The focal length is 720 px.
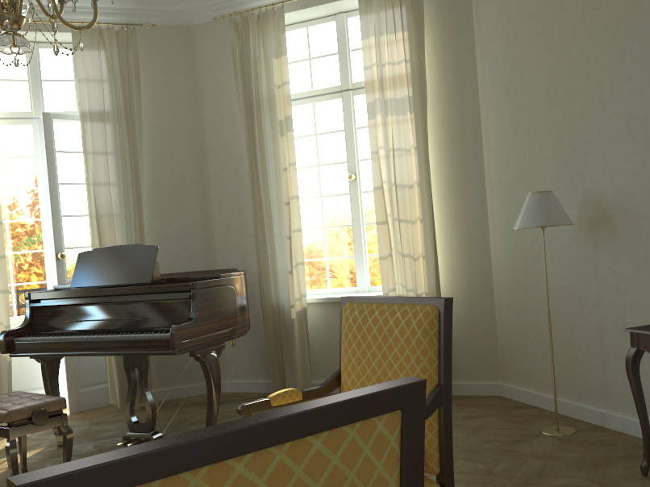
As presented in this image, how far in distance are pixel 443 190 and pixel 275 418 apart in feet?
16.4

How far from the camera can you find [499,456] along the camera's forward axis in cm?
416

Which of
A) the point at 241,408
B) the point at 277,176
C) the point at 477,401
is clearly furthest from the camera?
the point at 277,176

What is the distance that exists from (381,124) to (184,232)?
7.09ft

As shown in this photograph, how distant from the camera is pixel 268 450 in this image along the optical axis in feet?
3.36

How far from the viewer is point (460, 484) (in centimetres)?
375

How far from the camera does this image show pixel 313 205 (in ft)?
22.0

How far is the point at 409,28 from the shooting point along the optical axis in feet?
18.9

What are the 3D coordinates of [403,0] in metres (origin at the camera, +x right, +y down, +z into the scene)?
(0.63, -1.94, 5.75)

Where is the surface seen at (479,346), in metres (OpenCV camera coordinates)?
(1.25, 0.84, 5.77)

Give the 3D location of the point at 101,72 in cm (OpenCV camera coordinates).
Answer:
(-197, -151, 636)

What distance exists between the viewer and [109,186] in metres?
6.35

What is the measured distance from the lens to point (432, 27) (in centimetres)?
585

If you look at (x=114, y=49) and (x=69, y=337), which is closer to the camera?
(x=69, y=337)

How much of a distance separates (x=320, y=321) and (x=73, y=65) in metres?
3.33

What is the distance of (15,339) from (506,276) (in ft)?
11.9

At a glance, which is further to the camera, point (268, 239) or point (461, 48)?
point (268, 239)

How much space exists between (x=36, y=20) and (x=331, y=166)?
2.83 meters

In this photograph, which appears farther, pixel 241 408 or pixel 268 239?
pixel 268 239

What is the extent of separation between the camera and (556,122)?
485cm

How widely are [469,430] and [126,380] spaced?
124 inches

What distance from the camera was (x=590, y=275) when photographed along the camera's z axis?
15.2 ft

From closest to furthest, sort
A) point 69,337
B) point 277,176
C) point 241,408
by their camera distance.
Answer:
point 241,408, point 69,337, point 277,176
